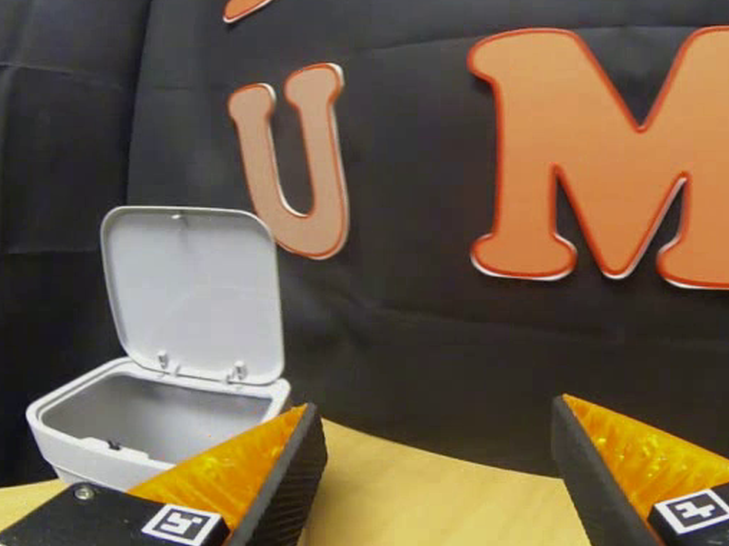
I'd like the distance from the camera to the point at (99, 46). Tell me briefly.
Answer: The depth of the point at (99, 46) is 82.9 centimetres.
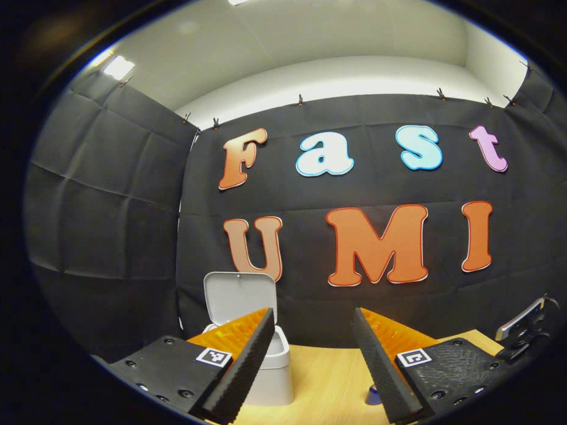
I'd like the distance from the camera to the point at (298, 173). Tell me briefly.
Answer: The depth of the point at (298, 173) is 82.7 centimetres.
